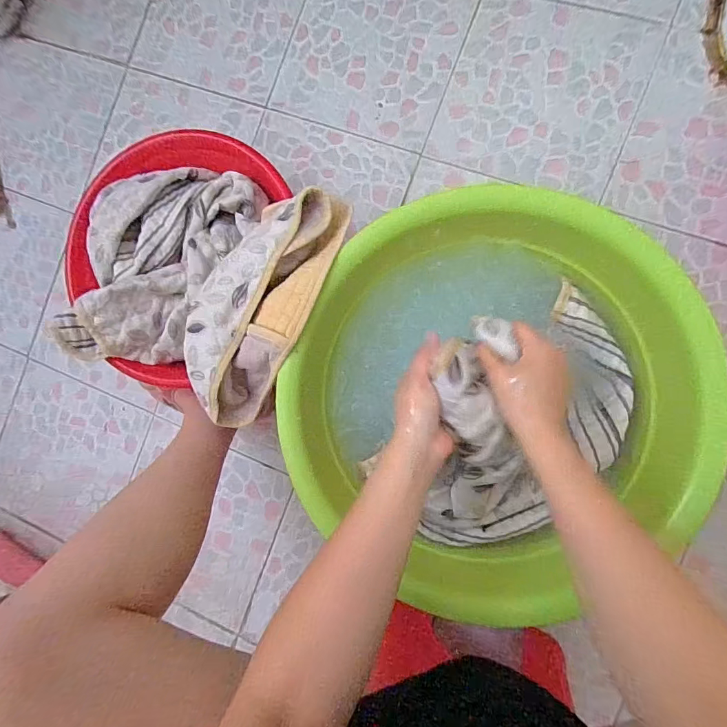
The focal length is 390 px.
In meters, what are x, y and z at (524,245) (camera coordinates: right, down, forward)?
(0.204, -0.149, 0.495)

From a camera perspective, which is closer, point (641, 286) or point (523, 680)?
point (523, 680)

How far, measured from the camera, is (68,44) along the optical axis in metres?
0.754

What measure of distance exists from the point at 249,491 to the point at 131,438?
0.247 m

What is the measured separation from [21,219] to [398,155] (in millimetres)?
717

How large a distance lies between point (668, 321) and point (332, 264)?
384 mm

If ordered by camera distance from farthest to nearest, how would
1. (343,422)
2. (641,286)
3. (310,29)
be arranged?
(310,29) > (343,422) > (641,286)

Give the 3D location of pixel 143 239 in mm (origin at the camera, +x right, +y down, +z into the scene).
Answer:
(-322, -182, 573)

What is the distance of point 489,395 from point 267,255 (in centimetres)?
30.6

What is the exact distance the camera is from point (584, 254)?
0.472 metres

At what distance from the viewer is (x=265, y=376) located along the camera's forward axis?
506 mm

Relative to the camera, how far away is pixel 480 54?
63.4 cm

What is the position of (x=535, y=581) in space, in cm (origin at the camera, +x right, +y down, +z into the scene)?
(21.7, 27.4, 49.2)

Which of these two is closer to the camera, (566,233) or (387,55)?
(566,233)

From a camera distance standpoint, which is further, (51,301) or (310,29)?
(51,301)

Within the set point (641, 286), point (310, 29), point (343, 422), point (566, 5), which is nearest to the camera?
point (641, 286)

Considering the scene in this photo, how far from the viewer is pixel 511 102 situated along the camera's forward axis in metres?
0.630

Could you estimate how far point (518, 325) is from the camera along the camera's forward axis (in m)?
0.401

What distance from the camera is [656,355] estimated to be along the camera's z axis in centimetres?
46.0

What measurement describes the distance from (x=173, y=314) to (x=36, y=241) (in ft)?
1.435

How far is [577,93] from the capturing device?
615 mm

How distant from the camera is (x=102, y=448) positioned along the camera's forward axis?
0.732 metres

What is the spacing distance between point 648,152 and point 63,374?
1077 millimetres
